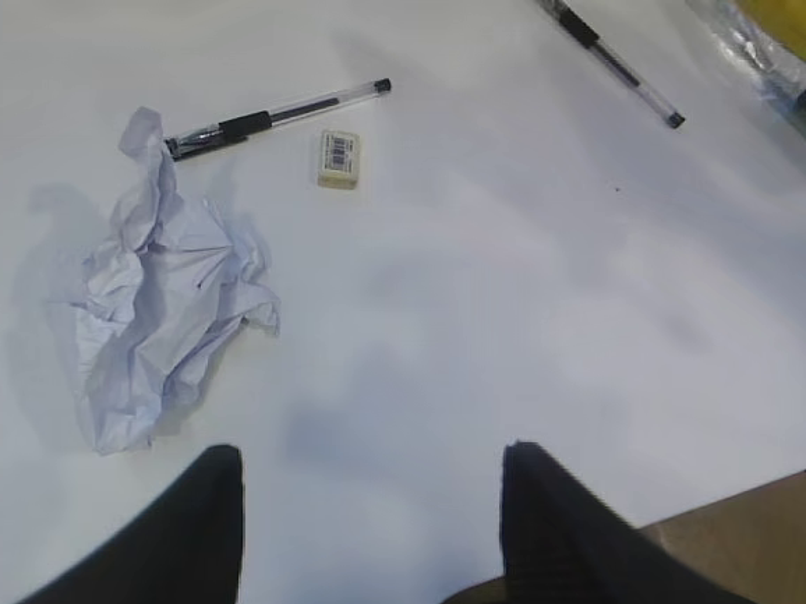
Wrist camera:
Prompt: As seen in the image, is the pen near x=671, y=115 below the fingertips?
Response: no

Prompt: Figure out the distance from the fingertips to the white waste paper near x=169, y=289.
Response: 200 mm

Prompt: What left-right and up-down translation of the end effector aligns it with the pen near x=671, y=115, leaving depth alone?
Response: right 205 mm; up 29 mm

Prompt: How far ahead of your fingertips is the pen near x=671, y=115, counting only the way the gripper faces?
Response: 383 mm

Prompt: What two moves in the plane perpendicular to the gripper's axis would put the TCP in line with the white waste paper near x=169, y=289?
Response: left 86 mm; down 25 mm

